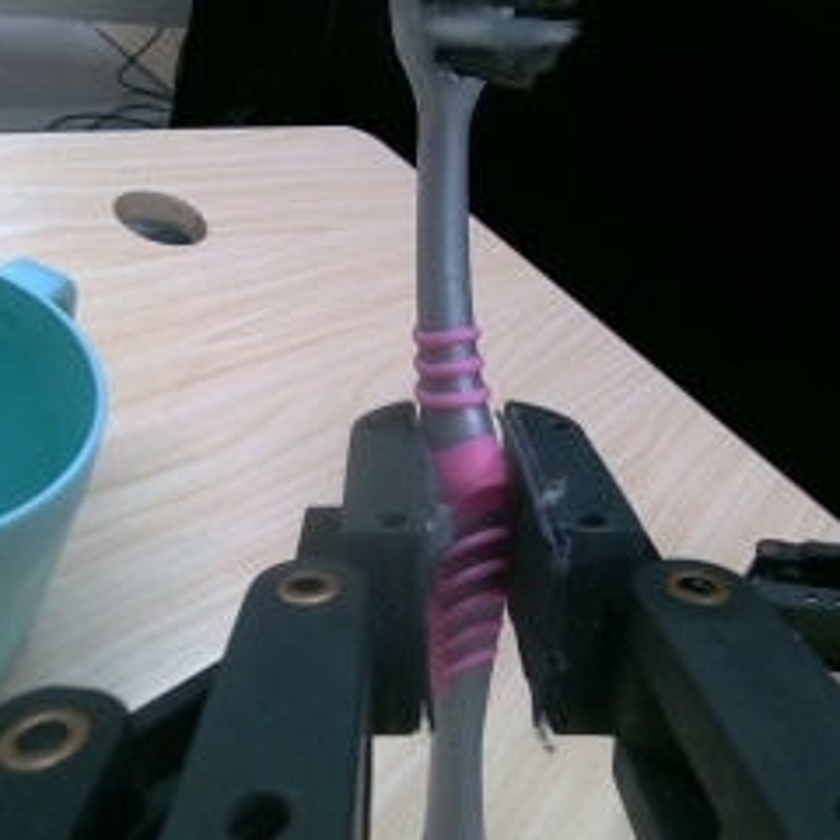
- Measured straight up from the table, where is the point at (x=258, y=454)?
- It's 0.0 inches up.
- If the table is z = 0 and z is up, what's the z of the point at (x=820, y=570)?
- It's 2.9 inches up.
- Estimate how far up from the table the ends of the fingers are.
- The drop is 6.1 inches.
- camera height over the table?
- The camera is at 8.8 inches.
